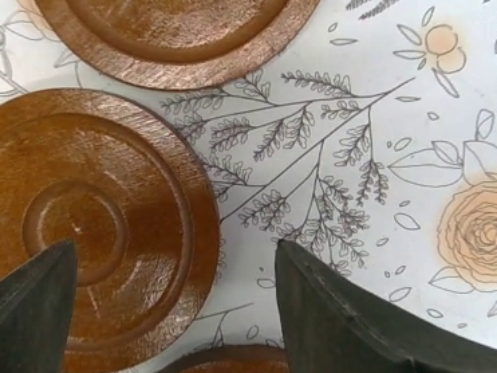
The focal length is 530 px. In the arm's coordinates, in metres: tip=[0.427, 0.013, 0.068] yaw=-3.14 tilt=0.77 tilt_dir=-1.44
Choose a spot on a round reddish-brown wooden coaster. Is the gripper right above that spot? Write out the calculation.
Round reddish-brown wooden coaster: at (82, 167)
Spot straight below the gripper: (190, 225)
Gap right in the image: about -0.040 m
Gap up in the image: about 0.021 m
Image right, in the arm's axes = (cos(yaw), sin(yaw)) = (cos(-3.14), sin(-3.14)) = (-1.000, -0.002)
Image up, in the arm's axes = (-sin(yaw), cos(yaw)) = (0.002, -1.000)
Move = gap right * image right + gap up * image up = -0.040 * (-1.000, -0.002) + 0.021 * (0.002, -1.000) = (0.040, -0.021) m
Target = tip + move = (0.427, 0.013) + (0.040, -0.021) = (0.467, -0.008) m
Length of the move = sqrt(0.040^2 + (-0.021)^2) = 0.045 m
Lined up (within 0.02 m)? 0.045 >= 0.02, so no
